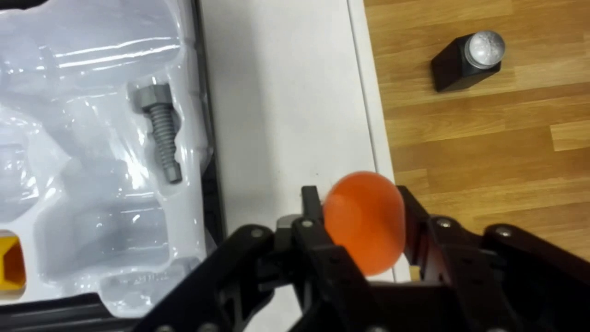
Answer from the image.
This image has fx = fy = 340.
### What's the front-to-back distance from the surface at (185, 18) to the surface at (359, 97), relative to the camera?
roughly 4.9 centimetres

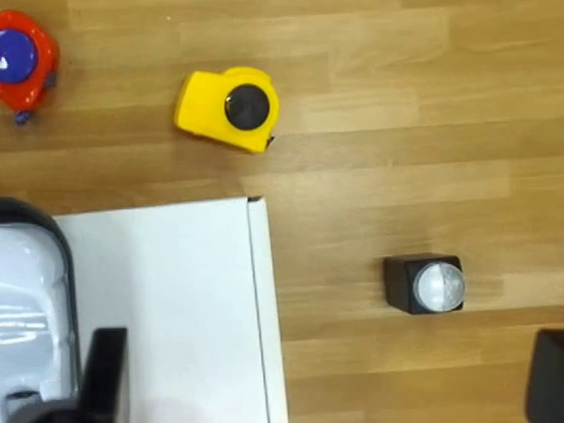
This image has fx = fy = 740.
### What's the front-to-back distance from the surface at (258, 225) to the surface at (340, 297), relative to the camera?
roughly 11.2 centimetres

